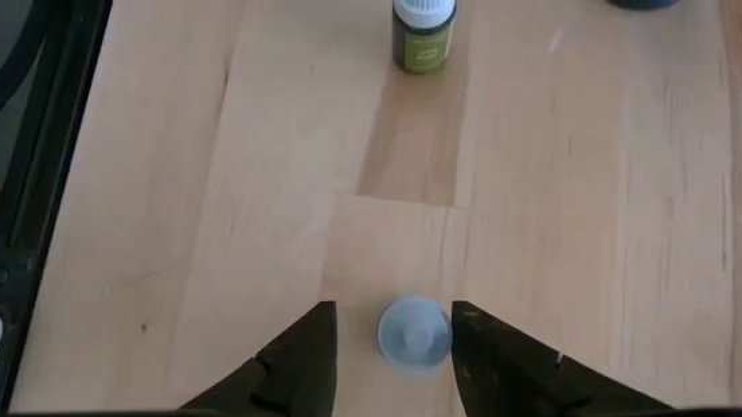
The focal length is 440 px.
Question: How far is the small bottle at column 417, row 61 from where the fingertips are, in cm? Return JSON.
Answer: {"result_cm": 8.4}

